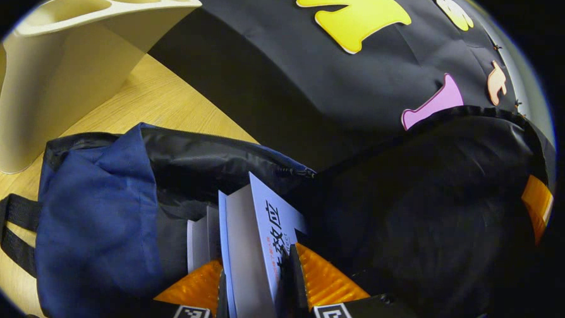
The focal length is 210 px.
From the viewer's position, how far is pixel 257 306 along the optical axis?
3.46 inches

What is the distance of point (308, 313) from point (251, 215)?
0.09m

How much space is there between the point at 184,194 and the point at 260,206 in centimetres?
8.4

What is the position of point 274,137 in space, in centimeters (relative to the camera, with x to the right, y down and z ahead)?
(-1.9, -6.2, 50.2)

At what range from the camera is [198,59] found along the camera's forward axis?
36.3 cm

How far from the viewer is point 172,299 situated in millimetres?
66

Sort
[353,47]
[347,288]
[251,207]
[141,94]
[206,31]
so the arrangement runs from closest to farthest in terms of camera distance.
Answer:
1. [347,288]
2. [251,207]
3. [141,94]
4. [206,31]
5. [353,47]

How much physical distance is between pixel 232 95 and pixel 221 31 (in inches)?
6.91

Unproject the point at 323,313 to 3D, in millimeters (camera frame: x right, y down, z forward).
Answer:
(20, 73, 59)

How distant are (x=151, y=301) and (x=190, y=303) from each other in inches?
0.89

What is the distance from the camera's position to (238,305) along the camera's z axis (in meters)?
0.09

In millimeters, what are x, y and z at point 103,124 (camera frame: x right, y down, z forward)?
(-210, -53, 165)

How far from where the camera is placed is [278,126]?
1.582 ft

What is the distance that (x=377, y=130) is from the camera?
48.7cm

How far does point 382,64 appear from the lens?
1.337 feet

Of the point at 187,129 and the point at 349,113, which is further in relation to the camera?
the point at 349,113

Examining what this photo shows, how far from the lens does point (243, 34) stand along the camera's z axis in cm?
34.3

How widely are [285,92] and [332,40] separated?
0.611 ft

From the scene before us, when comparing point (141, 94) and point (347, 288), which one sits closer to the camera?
point (347, 288)

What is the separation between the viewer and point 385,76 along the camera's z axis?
418mm

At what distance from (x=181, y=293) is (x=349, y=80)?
1.651ft

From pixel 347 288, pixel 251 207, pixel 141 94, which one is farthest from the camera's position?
pixel 141 94

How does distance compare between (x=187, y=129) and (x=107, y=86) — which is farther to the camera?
(x=187, y=129)
